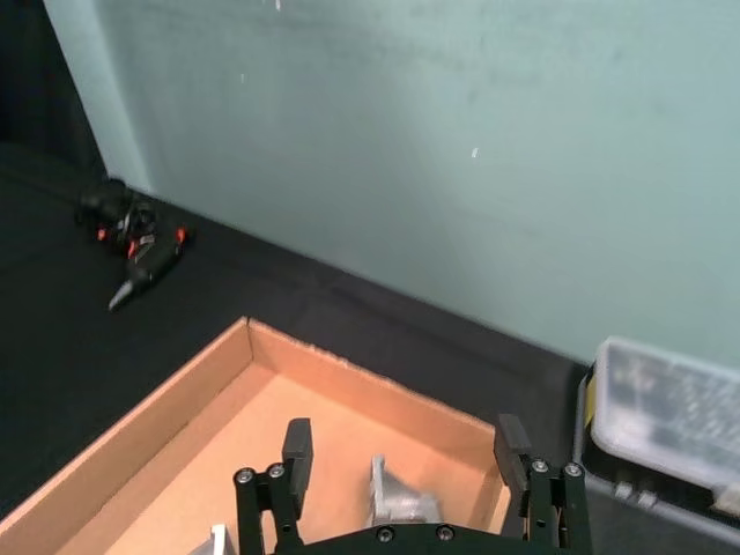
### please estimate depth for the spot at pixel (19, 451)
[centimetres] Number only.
27.5

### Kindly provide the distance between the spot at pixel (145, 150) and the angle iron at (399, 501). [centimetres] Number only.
97.0

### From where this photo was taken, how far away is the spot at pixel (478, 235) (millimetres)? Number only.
659

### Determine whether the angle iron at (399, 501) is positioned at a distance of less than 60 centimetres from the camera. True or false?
true

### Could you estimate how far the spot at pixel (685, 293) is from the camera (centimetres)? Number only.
55.4

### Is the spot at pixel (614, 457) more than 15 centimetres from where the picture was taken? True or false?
true

